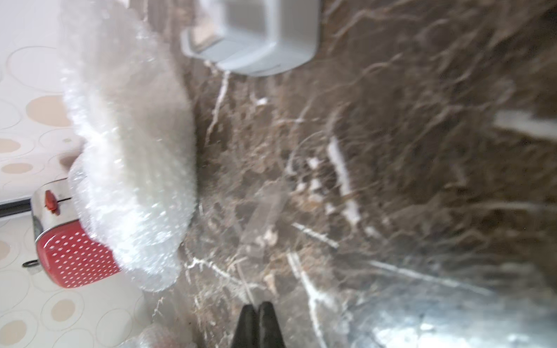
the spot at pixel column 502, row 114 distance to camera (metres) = 0.072
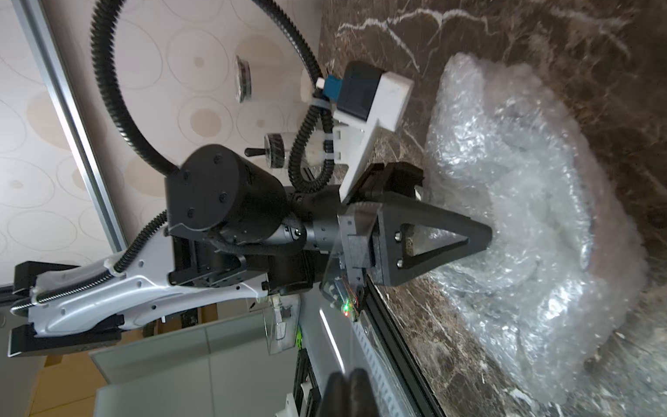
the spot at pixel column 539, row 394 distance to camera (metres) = 0.161
